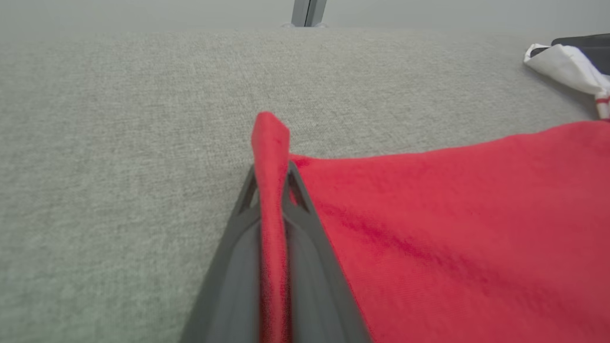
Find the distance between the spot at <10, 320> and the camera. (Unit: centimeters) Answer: Approximately 7.0cm.
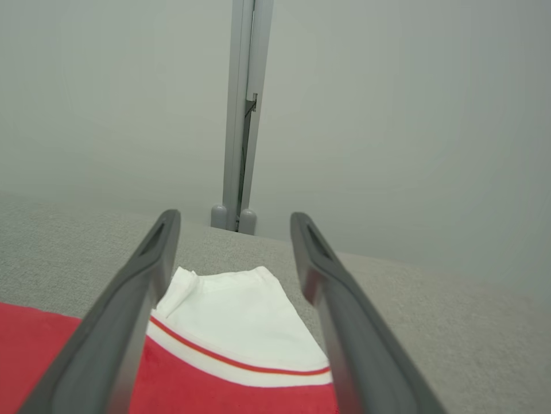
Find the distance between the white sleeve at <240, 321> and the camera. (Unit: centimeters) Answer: Approximately 23.8cm.
